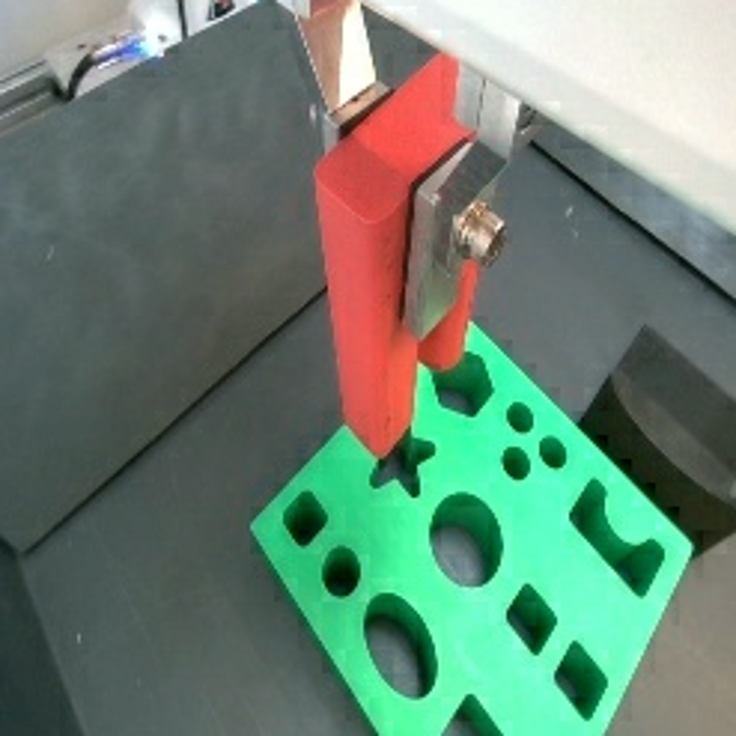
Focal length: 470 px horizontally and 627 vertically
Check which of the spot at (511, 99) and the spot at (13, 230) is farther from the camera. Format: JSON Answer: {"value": "spot at (13, 230)"}
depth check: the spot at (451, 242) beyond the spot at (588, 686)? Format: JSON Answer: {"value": false}
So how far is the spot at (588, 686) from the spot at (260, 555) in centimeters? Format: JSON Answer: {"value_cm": 25}
